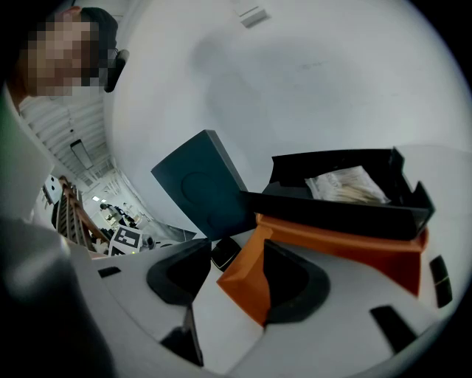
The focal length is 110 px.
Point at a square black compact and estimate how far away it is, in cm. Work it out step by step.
Position in the image: (225, 253)
Edge pixels: (214, 265), (234, 240)
Size in the image = sqrt((234 - 214)^2 + (265 - 240)^2) = 32 px
Real size ≈ 6.8 cm
Depth = focal length * real size / size in the image = 110 * 6.8 / 32 = 23.4 cm
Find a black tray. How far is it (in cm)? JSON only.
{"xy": [332, 203], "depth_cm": 8.8}
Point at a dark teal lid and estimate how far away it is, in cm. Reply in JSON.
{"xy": [203, 188], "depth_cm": 21.4}
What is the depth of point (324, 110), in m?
0.24
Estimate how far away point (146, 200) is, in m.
1.88
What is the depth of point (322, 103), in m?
0.23
